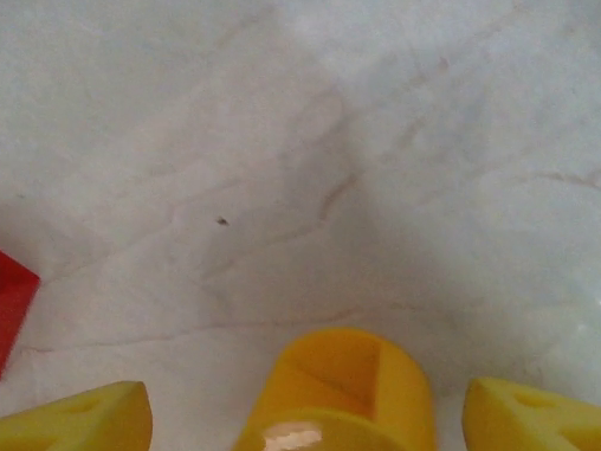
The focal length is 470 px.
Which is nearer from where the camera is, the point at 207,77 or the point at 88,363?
the point at 207,77

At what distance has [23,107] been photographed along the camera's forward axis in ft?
0.35

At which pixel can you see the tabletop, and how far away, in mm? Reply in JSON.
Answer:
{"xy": [399, 121], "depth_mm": 90}

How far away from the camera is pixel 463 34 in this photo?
85 mm

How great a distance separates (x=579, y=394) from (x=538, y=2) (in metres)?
0.08

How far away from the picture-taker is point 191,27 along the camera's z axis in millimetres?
95

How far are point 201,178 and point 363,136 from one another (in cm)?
3.6

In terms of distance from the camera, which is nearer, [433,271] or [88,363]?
[433,271]

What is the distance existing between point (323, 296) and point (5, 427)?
6.2 cm

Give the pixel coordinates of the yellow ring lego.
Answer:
[334,399]

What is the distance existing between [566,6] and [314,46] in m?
0.04

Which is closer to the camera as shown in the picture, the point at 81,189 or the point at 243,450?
the point at 243,450

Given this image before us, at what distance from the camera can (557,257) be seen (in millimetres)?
90

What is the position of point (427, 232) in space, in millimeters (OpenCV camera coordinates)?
(26, 1, 94)

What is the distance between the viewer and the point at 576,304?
0.09 m

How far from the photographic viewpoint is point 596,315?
9.1 centimetres

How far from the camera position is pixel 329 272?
0.10 m

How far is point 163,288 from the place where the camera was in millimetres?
110

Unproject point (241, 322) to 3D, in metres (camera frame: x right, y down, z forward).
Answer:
(-0.014, 0.023, 0.108)
